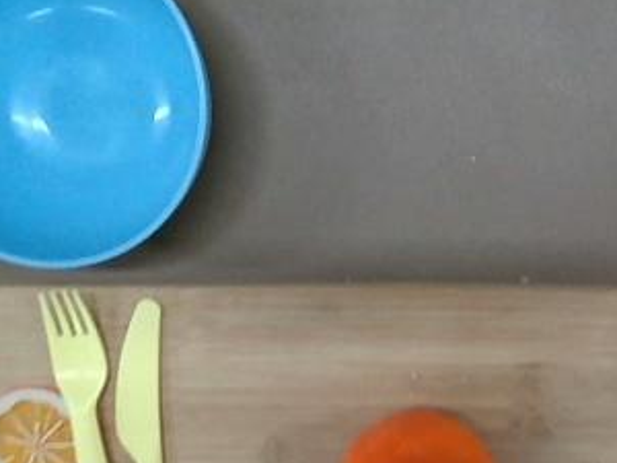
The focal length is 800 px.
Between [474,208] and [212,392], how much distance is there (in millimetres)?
151

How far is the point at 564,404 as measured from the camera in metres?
0.36

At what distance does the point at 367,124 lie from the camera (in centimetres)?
37.5

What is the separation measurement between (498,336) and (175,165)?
0.16 m

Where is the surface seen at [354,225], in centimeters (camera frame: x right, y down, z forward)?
(2.3, -0.2, 38.0)

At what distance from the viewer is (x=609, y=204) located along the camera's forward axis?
1.178 ft

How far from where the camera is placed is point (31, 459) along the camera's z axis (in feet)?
1.31

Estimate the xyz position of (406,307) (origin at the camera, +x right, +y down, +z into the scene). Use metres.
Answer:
(0.045, 0.035, 0.365)

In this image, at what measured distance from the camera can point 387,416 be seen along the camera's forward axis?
0.37 meters

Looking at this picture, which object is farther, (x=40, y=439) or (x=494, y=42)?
(x=40, y=439)

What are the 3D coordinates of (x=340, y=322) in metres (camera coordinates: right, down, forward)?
(0.015, 0.042, 0.370)

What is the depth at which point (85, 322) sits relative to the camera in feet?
1.26

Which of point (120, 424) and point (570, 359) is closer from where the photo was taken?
point (570, 359)

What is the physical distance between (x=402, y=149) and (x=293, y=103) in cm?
5.4

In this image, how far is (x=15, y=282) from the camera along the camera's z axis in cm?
40.9

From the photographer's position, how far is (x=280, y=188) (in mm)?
385

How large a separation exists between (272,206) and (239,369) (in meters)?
0.08

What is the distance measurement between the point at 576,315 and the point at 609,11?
137 millimetres

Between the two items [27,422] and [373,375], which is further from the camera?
[27,422]

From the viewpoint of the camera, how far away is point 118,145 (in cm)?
38.4

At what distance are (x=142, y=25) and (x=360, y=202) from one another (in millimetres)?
119
